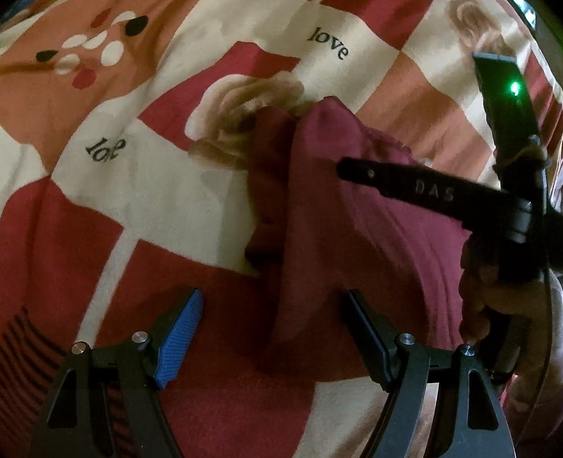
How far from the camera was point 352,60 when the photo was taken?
0.200 meters

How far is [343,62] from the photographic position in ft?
0.657

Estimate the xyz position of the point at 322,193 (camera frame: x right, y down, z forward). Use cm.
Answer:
(2.6, -2.3, 14.6)

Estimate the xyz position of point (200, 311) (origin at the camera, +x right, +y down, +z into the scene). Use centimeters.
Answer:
(-4.0, 4.1, 10.4)

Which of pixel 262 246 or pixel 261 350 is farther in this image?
pixel 262 246

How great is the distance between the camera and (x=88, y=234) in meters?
0.097

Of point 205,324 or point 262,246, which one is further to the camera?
point 262,246

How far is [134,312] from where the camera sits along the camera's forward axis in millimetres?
92

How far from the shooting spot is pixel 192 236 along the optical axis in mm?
128

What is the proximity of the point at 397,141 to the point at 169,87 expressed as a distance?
25.8 cm

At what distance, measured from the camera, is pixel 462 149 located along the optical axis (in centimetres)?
24.9

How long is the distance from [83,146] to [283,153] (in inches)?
6.29

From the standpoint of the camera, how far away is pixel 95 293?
0.281ft

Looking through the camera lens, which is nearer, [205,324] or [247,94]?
[205,324]

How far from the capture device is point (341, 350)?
10.7cm

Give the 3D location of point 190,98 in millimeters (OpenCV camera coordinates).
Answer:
(-77, -113, 167)

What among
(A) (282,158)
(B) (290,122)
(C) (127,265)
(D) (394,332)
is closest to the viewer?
(D) (394,332)

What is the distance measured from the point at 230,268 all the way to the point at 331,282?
5.6 centimetres

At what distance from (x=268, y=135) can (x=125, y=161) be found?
10.9cm

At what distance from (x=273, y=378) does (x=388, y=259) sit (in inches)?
4.18

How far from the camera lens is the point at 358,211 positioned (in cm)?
15.2

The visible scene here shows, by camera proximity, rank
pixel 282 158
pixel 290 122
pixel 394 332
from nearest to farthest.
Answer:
1. pixel 394 332
2. pixel 282 158
3. pixel 290 122

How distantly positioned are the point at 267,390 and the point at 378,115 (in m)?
0.284
